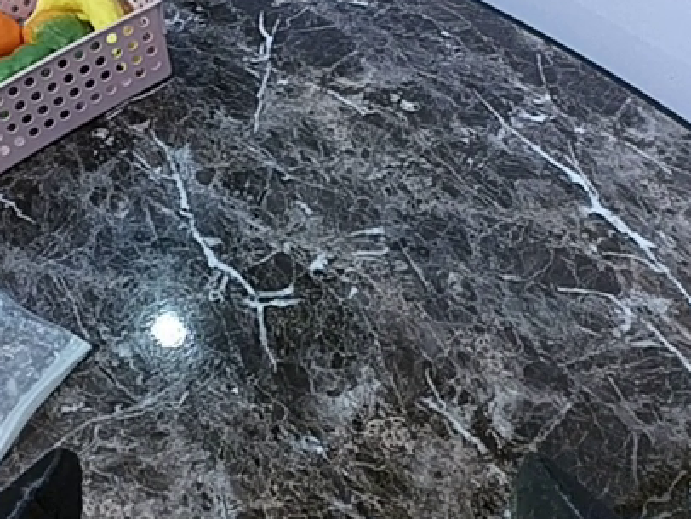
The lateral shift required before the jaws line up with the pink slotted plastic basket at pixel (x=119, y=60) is 5.7 inches to the left.
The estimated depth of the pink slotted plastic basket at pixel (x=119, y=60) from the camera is 17.9 inches.
